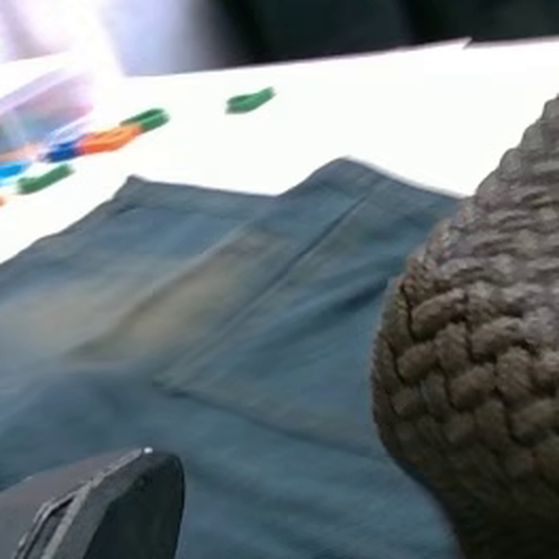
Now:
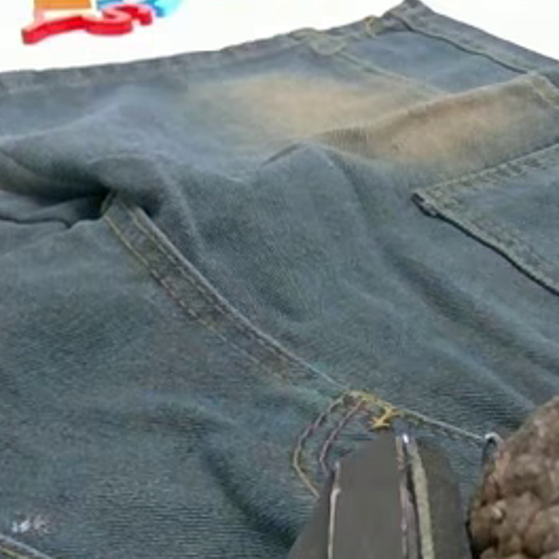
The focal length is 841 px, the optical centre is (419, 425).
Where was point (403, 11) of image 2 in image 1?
[127, 190]
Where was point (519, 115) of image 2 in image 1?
[235, 271]
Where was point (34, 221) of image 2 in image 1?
out of view
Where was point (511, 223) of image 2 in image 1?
[245, 379]
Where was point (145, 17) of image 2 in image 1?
out of view
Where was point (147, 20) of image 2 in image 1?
out of view
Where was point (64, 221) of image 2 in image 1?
out of view
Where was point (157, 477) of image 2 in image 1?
out of view
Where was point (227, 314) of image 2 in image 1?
out of view
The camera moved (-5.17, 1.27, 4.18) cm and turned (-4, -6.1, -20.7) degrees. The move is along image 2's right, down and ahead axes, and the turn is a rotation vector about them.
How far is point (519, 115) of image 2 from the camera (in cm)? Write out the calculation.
Same point in image 1: (235, 271)
Lens distortion: small
Without the rotation = (235, 271) rotated by (4, 6.1, 20.7) degrees = (399, 173)
Disparity in x = 399 - 519 = -120 px
Pixels from centre = 399 - 419 = -20 px
Depth = (focal length * move right - pixels from centre * move ahead) / disparity = (841 * (-5.17) - (-20) * 4.18) / (-120) = (-4347.97 - (-83.6)) / (-120) = -4264.37 / (-120) = 35.5 cm
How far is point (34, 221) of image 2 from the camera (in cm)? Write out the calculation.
Same point in image 1: out of view, so can't triangulate
Depth ~ 29.8 cm
